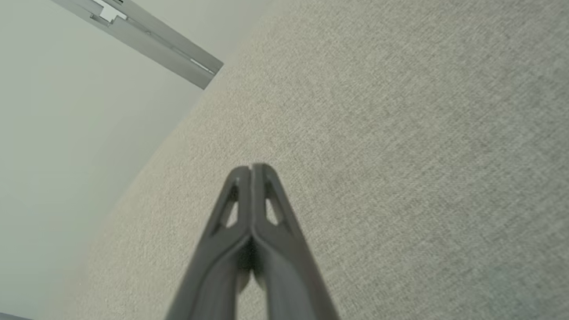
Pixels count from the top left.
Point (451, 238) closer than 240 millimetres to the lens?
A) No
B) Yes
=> B) Yes
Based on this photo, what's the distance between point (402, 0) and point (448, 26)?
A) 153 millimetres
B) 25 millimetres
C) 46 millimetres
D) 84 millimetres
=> C) 46 millimetres
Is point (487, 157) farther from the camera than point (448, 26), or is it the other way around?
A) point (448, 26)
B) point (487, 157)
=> A) point (448, 26)
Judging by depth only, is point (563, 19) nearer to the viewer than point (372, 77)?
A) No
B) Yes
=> B) Yes
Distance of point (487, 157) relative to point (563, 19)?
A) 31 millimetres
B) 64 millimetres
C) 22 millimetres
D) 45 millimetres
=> B) 64 millimetres
